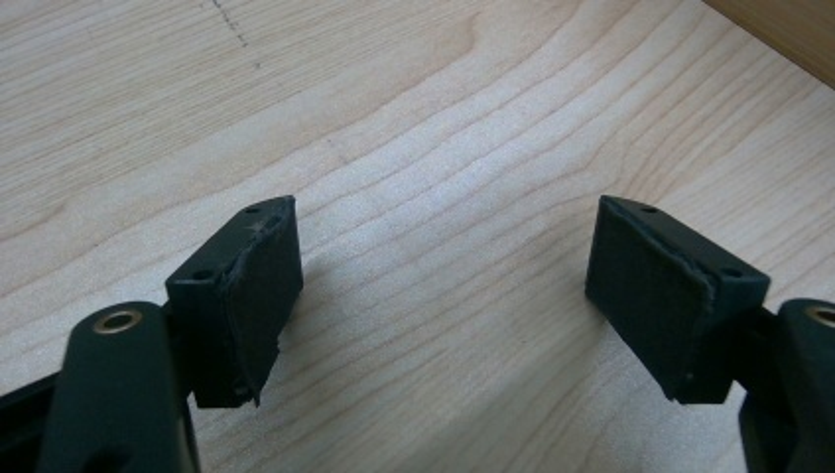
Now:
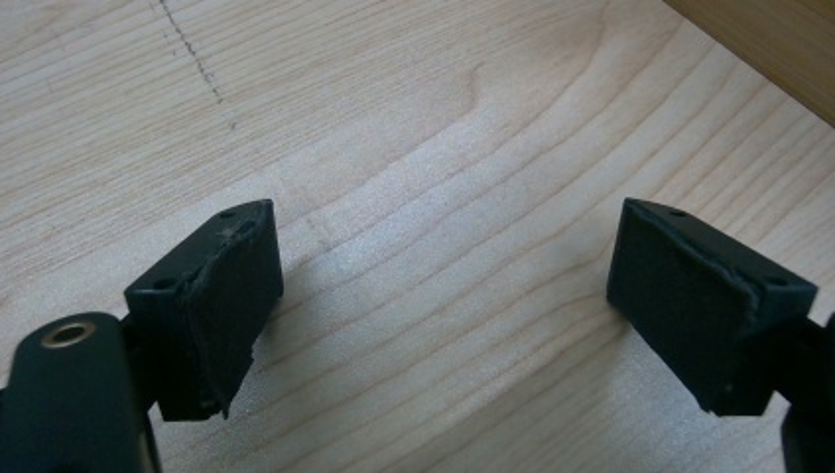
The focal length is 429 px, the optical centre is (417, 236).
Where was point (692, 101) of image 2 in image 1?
[667, 41]
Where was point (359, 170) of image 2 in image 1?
[372, 99]
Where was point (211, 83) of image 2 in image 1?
[236, 31]
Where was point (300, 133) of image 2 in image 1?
[318, 70]
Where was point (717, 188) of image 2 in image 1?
[690, 111]
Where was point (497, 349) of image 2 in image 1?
[499, 240]
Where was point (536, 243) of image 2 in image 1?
[531, 156]
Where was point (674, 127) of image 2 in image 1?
[651, 62]
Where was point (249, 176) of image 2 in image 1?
[274, 105]
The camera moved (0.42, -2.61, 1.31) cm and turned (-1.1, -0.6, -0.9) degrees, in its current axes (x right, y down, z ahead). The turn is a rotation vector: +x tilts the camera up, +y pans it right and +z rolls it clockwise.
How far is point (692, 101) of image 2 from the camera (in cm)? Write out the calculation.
In image 1: (667, 41)
Lens distortion: small
Without the rotation = (667, 41) rotated by (1.1, 0.6, 0.9) degrees = (678, 34)
Shift in y = 34 - 101 = -67 px
Pixels from centre = 34 - 236 = -202 px
Depth = (focal length · move down - pixels from centre · move ahead) / shift = (429 · (-2.61) - (-202) · 1.31) / (-67) = (-1119.69 - (-264.62)) / (-67) = -855.07 / (-67) = 12.8 cm
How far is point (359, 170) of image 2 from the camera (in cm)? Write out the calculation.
In image 1: (372, 99)
Lens distortion: small
Without the rotation = (372, 99) rotated by (1.1, 0.6, 0.9) degrees = (378, 89)
Shift in y = 89 - 170 = -81 px
Pixels from centre = 89 - 236 = -147 px
Depth = (focal length · move down - pixels from centre · move ahead) / shift = (429 · (-2.61) - (-147) · 1.31) / (-81) = (-1119.69 - (-192.57)) / (-81) = -927.12 / (-81) = 11.4 cm
